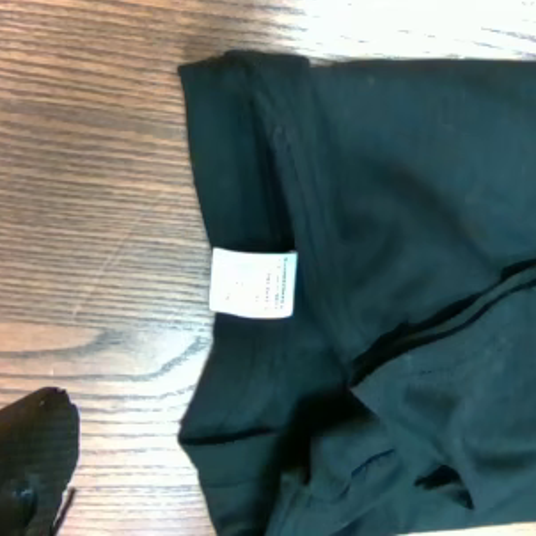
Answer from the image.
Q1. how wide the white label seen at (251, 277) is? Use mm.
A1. Something like 32 mm.

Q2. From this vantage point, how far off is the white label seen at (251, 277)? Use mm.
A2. The white label seen at (251, 277) sits about 222 mm away.

